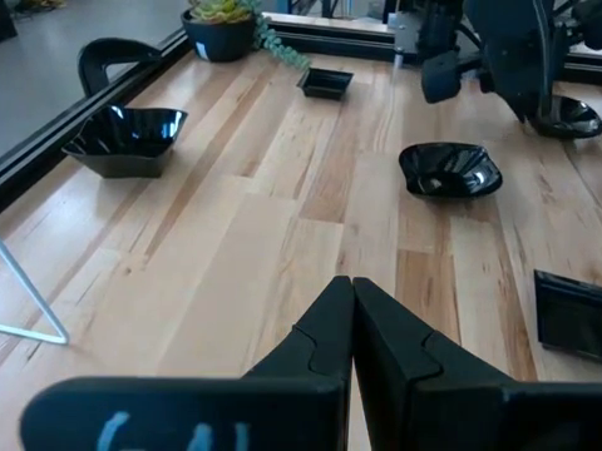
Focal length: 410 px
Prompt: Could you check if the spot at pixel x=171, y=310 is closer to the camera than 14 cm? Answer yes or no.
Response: No.

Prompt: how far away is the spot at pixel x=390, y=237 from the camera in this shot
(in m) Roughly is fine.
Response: Approximately 0.33 m.

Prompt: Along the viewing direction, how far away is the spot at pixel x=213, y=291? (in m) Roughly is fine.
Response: 0.29 m or so.

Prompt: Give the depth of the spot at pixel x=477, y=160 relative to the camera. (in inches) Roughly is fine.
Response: I'd say 15 in.

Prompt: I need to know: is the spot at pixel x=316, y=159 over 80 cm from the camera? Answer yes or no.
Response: No.

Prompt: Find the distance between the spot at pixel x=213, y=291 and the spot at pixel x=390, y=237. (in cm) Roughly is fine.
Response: Just about 15 cm.

